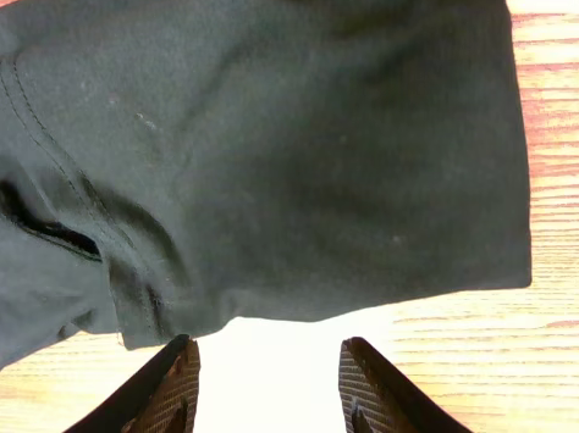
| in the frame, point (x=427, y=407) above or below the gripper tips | Below |
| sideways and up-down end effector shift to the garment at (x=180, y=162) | Left by 4.4 cm; up by 1.2 cm |
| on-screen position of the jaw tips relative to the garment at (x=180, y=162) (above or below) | Below |
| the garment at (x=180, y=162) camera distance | 19.7 cm |
